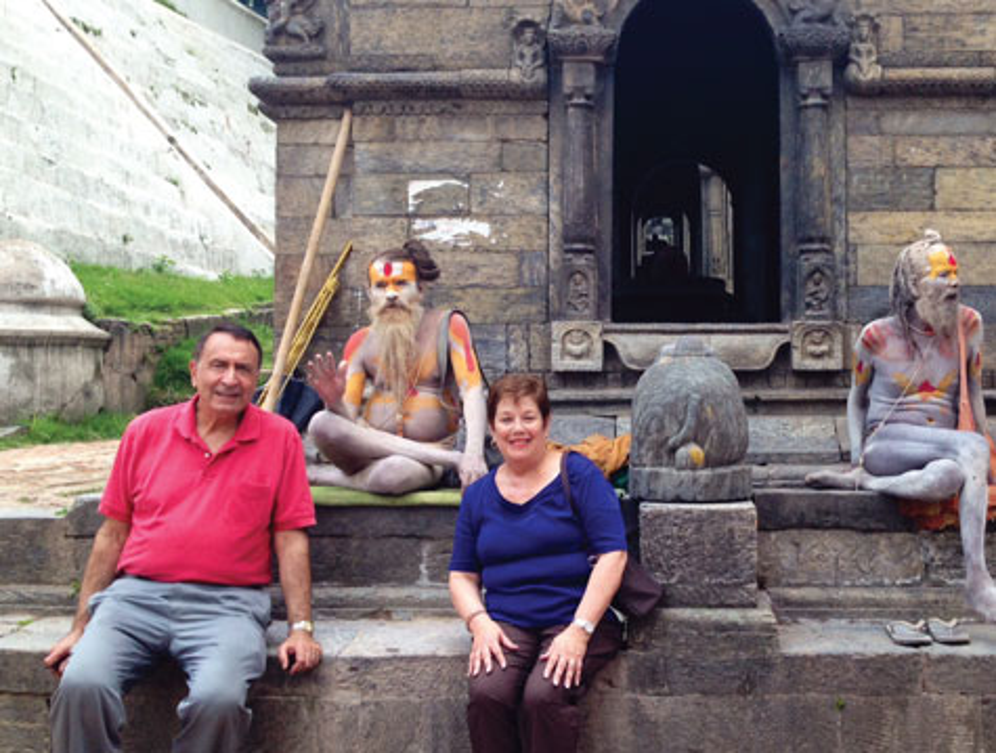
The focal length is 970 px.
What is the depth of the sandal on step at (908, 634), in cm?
381.9
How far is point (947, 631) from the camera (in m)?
3.805
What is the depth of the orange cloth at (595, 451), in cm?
452.7
